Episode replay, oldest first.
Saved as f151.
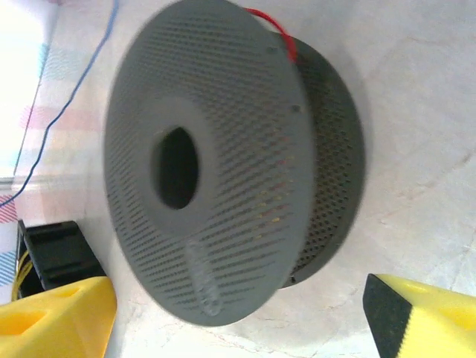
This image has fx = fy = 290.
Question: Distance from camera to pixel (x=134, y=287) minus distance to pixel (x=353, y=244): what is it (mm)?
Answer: About 193 mm

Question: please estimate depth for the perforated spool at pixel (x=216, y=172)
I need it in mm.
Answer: About 153 mm

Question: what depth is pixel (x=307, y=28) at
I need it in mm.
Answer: About 185 mm

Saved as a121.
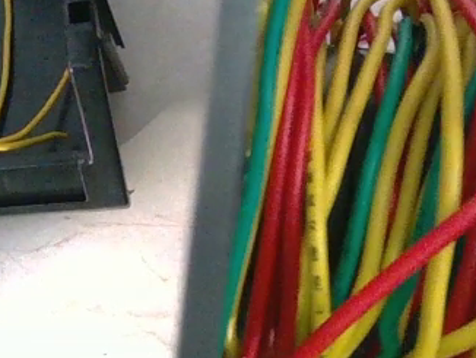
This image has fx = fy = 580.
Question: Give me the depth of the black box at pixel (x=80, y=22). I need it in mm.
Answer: About 171 mm

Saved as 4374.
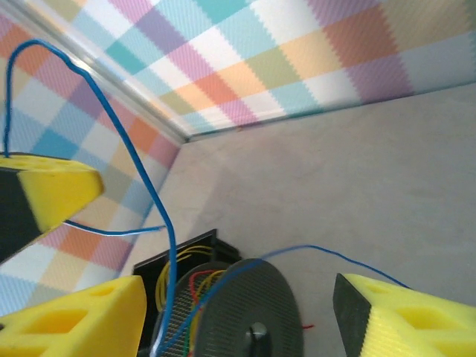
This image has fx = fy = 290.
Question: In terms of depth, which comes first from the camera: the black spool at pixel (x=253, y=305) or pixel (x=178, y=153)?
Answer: The black spool at pixel (x=253, y=305)

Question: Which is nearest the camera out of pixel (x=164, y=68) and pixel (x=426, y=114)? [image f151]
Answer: Pixel (x=426, y=114)

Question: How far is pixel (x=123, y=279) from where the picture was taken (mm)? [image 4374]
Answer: About 86 mm

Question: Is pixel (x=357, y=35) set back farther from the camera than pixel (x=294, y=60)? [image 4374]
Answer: No

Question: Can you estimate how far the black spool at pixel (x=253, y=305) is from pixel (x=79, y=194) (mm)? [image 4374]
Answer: About 240 mm

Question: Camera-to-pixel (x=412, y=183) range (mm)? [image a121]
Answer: About 113 mm

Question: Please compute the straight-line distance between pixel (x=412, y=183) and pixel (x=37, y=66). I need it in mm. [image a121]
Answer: About 183 mm

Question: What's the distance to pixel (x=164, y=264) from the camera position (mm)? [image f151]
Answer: About 193 mm

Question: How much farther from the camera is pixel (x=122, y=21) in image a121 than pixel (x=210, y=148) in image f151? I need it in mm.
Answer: 97 mm

